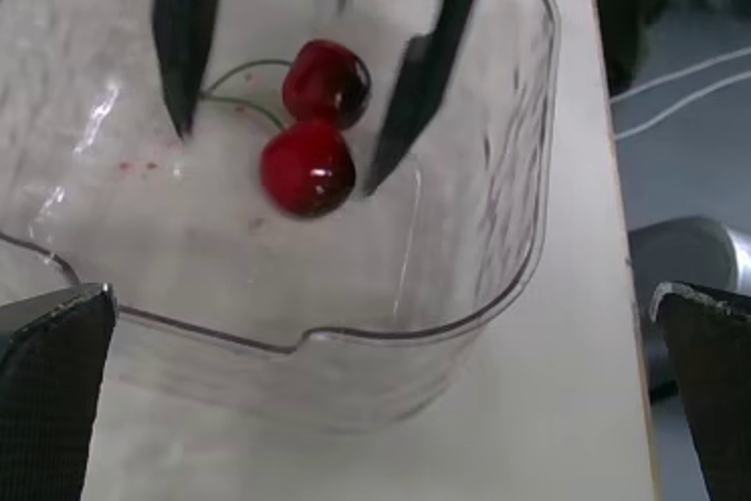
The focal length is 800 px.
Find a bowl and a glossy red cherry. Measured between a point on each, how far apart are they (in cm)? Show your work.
Bowl: pixel (202, 239), depth: about 25.9 cm
Glossy red cherry: pixel (305, 164), depth: about 25.0 cm
Difference across the image: about 4.1 cm
Depth difference = 25.9 - 25.0 = 0.9 cm
Straight-line distance = sqrt(difference across the image^2 + depth difference^2) = sqrt(4.1^2 + 0.9^2) = 4.2 cm
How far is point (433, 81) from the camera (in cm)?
21.8
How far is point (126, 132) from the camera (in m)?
0.28
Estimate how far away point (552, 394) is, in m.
0.24
